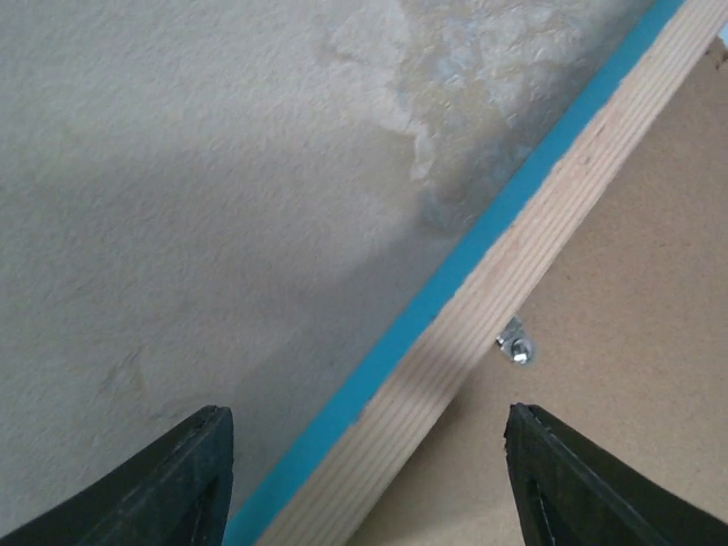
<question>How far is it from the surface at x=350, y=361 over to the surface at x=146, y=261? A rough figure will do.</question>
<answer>~5 centimetres</answer>
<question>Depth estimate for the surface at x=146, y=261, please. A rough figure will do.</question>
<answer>~10 centimetres</answer>
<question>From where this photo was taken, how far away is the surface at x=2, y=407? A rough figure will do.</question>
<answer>~9 centimetres</answer>
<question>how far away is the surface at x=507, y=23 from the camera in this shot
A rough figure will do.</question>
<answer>~13 centimetres</answer>
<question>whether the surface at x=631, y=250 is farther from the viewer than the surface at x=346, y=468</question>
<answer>yes</answer>
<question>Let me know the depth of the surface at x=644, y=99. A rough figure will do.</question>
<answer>~12 centimetres</answer>
